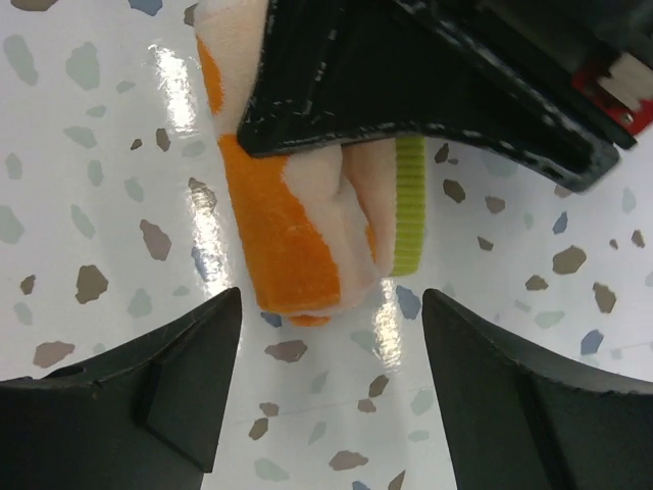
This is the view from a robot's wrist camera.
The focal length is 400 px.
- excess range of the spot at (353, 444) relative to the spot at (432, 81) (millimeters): 115
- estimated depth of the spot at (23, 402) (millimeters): 46
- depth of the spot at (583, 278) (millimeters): 213
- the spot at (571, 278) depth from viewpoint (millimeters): 212
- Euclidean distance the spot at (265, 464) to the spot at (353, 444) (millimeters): 48
